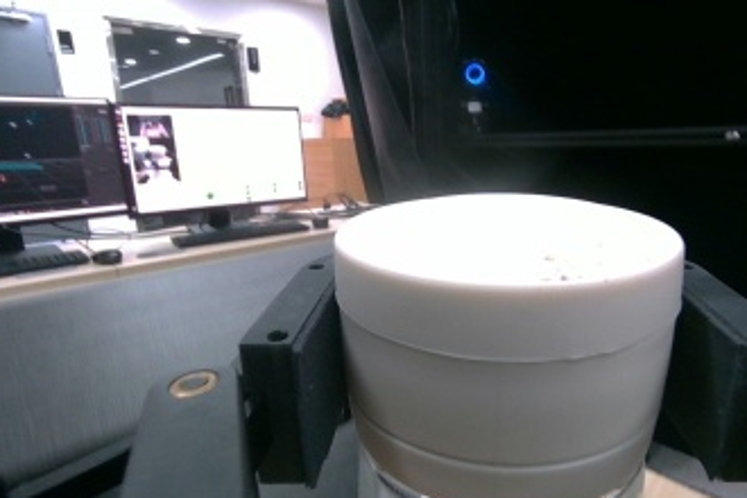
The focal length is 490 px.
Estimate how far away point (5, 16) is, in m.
2.764
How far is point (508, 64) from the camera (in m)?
1.521
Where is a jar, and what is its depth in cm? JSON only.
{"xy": [508, 345], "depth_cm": 6.3}
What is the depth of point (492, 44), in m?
1.537
